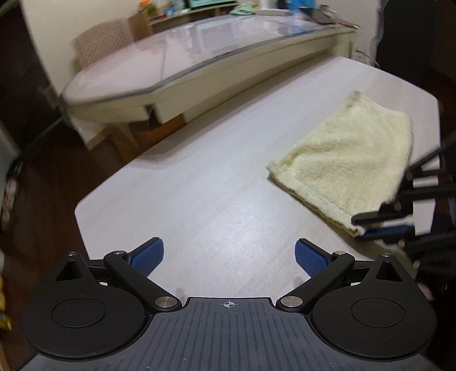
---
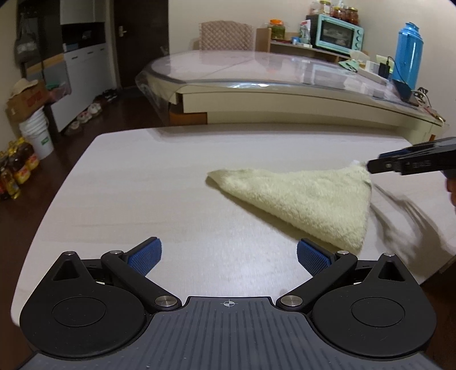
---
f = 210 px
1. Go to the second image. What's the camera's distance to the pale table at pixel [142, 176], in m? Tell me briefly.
The depth is 0.286 m.
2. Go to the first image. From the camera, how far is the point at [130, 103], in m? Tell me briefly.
It's 0.279 m away.
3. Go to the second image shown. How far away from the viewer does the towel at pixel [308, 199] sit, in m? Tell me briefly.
0.225 m from the camera.
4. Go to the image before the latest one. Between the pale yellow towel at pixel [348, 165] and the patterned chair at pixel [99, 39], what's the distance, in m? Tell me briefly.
roughly 1.638 m
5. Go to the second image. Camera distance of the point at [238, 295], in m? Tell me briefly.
Looks like 0.167 m.
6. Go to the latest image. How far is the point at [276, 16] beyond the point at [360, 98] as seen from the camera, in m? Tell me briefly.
0.904 m farther.
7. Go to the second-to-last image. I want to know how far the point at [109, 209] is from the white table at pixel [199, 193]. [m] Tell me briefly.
Roughly 0.131 m.
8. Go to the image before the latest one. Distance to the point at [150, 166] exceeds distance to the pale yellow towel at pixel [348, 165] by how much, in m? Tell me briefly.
0.055 m behind.
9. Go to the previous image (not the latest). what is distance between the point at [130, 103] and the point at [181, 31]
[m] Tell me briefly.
Roughly 0.596 m in a straight line.
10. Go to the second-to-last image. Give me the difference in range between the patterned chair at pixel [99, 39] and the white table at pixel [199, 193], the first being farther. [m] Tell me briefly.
It's 0.748 m deeper.
